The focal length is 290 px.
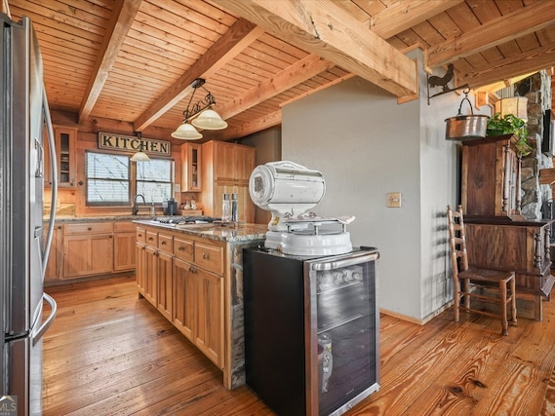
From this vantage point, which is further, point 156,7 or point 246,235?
point 156,7

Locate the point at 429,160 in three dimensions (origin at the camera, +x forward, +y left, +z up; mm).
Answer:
(2739, -1415, 445)

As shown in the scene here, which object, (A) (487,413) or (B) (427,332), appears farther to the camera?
(B) (427,332)

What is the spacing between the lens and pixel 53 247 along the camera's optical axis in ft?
12.1

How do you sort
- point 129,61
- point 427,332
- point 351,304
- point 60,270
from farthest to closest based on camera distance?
point 60,270, point 129,61, point 427,332, point 351,304

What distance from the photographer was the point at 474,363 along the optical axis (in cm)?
197

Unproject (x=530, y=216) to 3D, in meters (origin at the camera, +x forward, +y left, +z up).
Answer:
(3.70, -3.14, -0.11)

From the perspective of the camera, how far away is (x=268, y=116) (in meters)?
4.89

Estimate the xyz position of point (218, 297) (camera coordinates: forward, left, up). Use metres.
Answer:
(1.72, 0.36, -0.54)

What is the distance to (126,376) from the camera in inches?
70.6

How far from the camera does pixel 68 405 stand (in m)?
1.52

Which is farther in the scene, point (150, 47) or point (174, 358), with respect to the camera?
point (150, 47)

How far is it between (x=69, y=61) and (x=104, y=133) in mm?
1951

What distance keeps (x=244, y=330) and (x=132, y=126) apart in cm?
471

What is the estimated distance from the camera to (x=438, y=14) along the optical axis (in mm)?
2291

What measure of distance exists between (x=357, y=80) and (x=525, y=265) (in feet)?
7.94

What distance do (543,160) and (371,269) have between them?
4477mm

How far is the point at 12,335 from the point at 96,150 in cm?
455

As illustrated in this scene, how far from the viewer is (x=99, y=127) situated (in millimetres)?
4719

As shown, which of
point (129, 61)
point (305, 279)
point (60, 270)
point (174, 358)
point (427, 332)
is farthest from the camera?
point (60, 270)

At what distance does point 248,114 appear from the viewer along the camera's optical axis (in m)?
4.86

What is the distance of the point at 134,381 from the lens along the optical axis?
1.75 metres

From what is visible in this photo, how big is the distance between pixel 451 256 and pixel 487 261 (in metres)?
0.47
